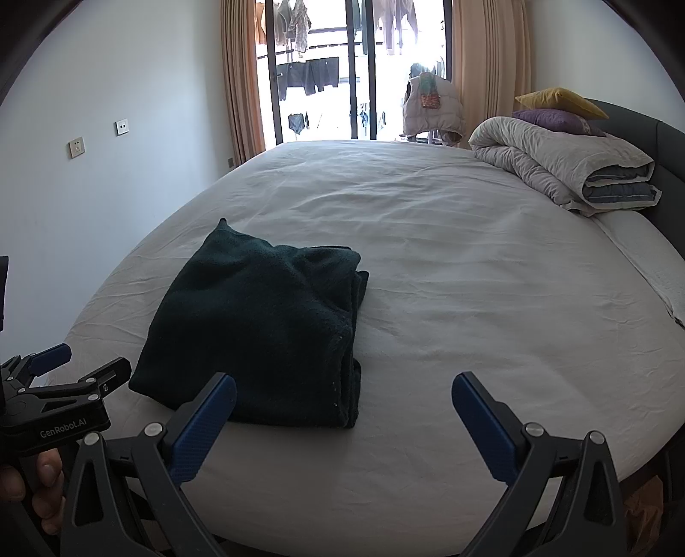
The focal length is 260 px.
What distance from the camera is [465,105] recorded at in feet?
5.251

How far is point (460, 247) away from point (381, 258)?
0.149 m

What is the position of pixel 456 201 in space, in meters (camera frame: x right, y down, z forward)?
(0.281, -0.236, 0.573)

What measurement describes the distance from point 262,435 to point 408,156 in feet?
3.613

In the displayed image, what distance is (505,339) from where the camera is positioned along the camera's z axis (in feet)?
0.853

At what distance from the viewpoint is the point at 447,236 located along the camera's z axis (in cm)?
43.7

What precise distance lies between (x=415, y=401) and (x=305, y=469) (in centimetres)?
11.0

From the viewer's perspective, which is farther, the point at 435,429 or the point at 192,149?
the point at 192,149

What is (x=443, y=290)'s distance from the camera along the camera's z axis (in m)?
0.327

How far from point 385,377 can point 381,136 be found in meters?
2.482

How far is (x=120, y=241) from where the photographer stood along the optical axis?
0.900 m

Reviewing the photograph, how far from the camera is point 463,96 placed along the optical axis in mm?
1553

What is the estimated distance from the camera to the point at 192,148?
4.422 ft

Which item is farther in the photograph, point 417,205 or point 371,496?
point 417,205

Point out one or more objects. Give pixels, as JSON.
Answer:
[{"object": "rolled duvet", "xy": [556, 167]}]

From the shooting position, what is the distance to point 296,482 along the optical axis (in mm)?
162

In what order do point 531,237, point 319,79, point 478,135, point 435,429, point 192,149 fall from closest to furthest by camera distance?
point 435,429 < point 531,237 < point 478,135 < point 192,149 < point 319,79

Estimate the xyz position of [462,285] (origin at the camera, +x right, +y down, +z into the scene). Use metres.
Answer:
(0.164, -0.016, 0.333)
